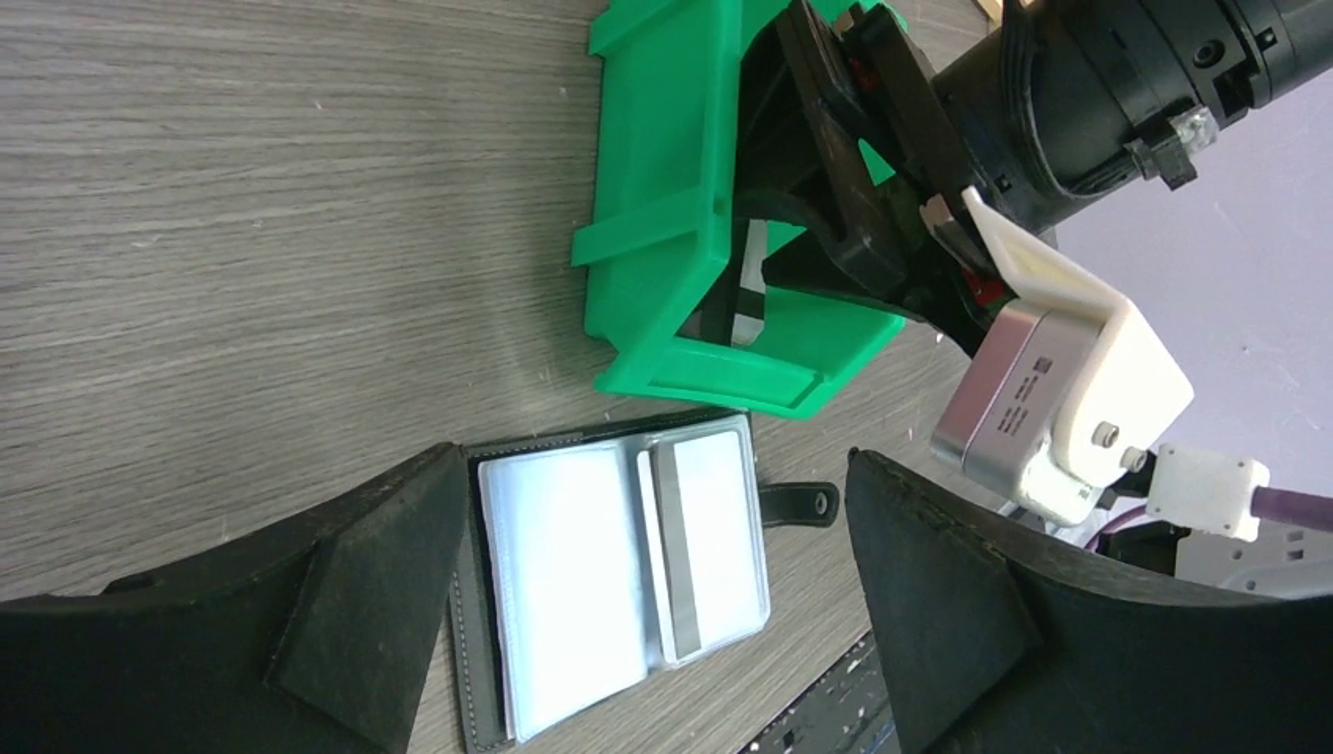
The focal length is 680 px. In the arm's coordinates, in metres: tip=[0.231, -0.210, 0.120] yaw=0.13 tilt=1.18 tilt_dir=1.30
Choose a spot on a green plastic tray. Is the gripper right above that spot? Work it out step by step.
Green plastic tray: pixel (654, 242)
Going straight down, the gripper lands at: (438, 469)
Error right in the picture ≈ 0.044 m
Error up in the picture ≈ 0.074 m
Picture right, in the arm's axes = (cos(yaw), sin(yaw)) = (cos(0.13), sin(0.13)) = (0.992, 0.130)
Picture up, in the arm's axes = (-sin(yaw), cos(yaw)) = (-0.130, 0.992)
Move = error right × picture right + error up × picture up = 0.044 × (0.992, 0.130) + 0.074 × (-0.130, 0.992) = (0.034, 0.079) m
Goal = tip + move = (0.231, -0.210) + (0.034, 0.079) = (0.265, -0.131) m
Distance to move = √(0.034² + 0.079²) = 0.086 m
Lined up (within 0.02 m)? 0.086 ≥ 0.02, so no
